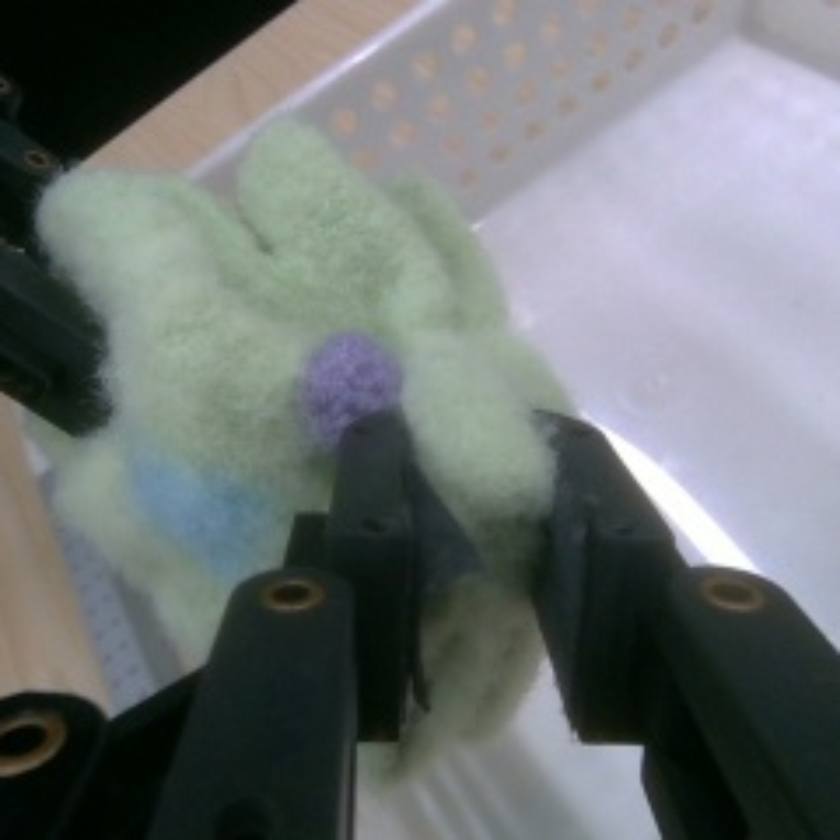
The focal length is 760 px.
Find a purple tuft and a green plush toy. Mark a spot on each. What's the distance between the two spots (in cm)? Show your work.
Purple tuft: pixel (351, 376), depth ≈ 9.4 cm
Green plush toy: pixel (299, 306), depth ≈ 10.4 cm
Difference in the image plane ≈ 1.3 cm
Depth difference = 10.4 - 9.4 = 1.0 cm
Straight-line distance = √(difference in the image plane² + depth difference²) = √(1.3² + 1.0²) = 1.6 cm
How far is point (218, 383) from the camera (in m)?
0.09
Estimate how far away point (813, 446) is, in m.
0.21
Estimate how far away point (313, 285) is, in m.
0.10
